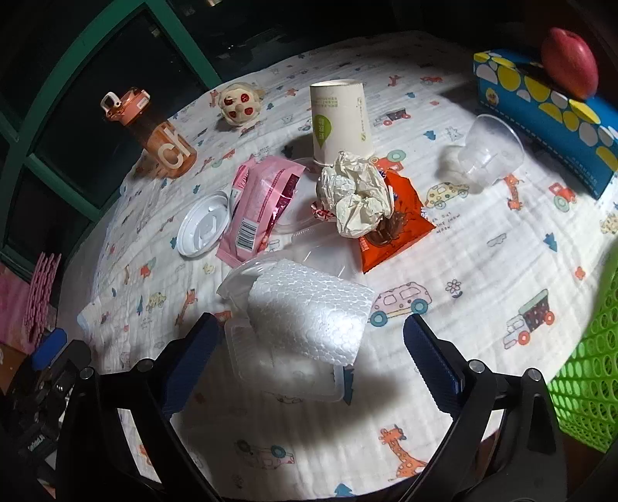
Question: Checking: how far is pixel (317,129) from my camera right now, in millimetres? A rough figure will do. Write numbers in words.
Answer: Two hundred fifteen millimetres

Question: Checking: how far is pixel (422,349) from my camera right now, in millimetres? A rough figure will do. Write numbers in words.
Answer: Eighty-nine millimetres

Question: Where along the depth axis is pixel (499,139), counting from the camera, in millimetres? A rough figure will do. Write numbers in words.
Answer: One hundred forty-two millimetres

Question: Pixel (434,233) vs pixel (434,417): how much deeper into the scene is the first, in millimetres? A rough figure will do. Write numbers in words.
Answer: Sixty-eight millimetres

